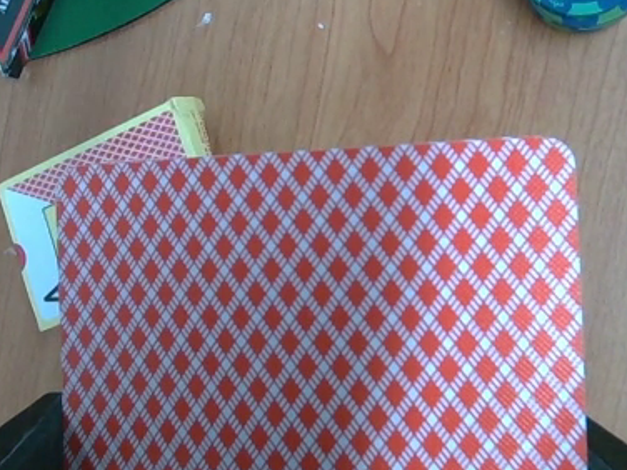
> Give the depth of the spot at (596, 265) relative to the camera. Answer in cm.
The spot at (596, 265) has a depth from the camera of 22.8 centimetres.
> Depth check: is the spot at (109, 79) in front of the spot at (597, 150) from the camera's point of view?
no
> Please give distance of the spot at (119, 77) from the spot at (596, 265). Answer in cm.
The spot at (119, 77) and the spot at (596, 265) sit about 20.4 centimetres from each other.
> What is the depth value of the spot at (230, 30) in cm?
The camera sees the spot at (230, 30) at a depth of 26.4 centimetres.
> Of the spot at (447, 199) and the spot at (527, 14), which is a longer way from the camera?
In terms of distance to the camera, between the spot at (447, 199) and the spot at (527, 14) the larger belongs to the spot at (527, 14).
